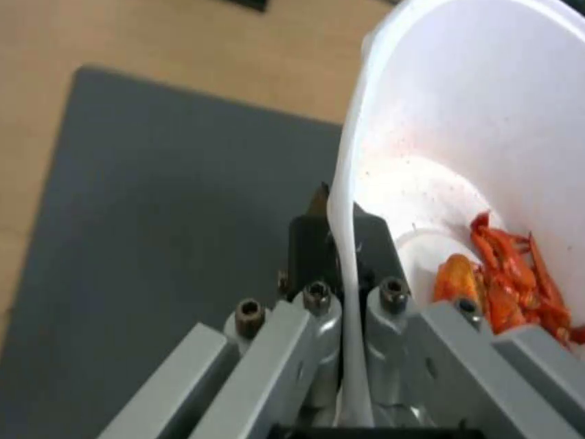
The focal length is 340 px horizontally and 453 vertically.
### Depth reading at the surface at (535, 148)? Reply in plain English.
Looking through the camera, the surface at (535, 148) is about 212 millimeters away.

### Range to the surface at (31, 391)? Reply in plain English.
In camera coordinates, the surface at (31, 391) has a depth of 270 millimeters.

### Distance of the surface at (18, 109) from camera < 800 millimeters?
yes

### For this image, determine the depth of the surface at (150, 73). Reply in plain English.
The picture puts the surface at (150, 73) at a depth of 416 millimeters.

### is the surface at (334, 5) behind the surface at (92, 293) depth-wise
yes

